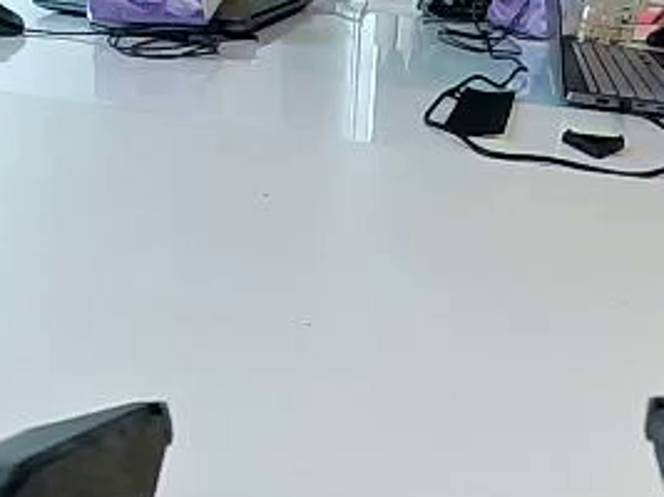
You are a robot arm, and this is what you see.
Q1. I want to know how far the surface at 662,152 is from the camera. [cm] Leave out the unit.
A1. 56.3

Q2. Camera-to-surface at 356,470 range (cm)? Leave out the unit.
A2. 22.4

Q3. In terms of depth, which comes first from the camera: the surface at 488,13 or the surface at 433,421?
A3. surface at 433,421

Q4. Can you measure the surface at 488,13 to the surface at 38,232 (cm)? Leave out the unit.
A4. 78.5

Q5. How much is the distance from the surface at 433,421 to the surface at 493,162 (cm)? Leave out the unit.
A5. 30.0

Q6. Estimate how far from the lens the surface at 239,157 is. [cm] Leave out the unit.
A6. 48.7

